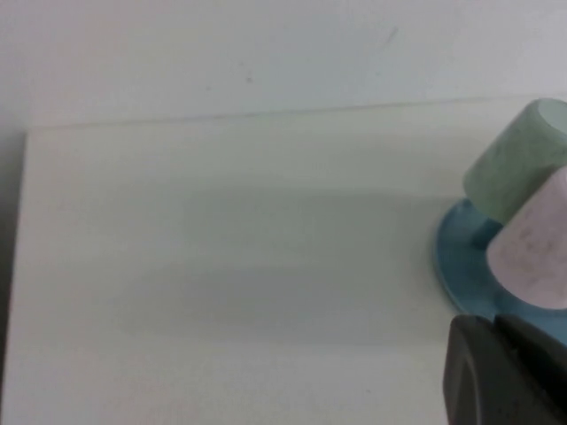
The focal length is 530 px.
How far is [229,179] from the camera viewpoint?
54.7cm

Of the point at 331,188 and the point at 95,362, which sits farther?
the point at 331,188

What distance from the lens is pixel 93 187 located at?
0.52 metres

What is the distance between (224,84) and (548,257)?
357 millimetres

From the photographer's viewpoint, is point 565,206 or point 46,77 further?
point 46,77

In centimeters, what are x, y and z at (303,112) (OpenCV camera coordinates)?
(2.7, -12.7, 63.1)

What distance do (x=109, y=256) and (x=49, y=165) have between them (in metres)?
0.13

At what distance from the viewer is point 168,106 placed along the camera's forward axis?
0.57 meters

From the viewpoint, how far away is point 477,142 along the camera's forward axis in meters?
0.64

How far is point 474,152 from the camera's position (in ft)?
2.04

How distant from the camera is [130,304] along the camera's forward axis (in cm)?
43.7

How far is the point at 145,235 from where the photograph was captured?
1.594ft

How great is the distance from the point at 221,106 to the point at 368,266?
0.24 m

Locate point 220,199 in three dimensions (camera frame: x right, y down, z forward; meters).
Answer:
(-0.059, -0.020, 0.527)

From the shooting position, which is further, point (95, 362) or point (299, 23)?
point (299, 23)

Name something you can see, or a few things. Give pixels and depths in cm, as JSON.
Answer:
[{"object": "pale green cup", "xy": [519, 165], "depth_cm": 41.1}, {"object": "white-pink cup", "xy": [531, 248], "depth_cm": 38.3}, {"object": "cup stand", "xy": [456, 266], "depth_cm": 48.9}]

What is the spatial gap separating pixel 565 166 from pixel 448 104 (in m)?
0.34

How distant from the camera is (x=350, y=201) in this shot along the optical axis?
547 millimetres
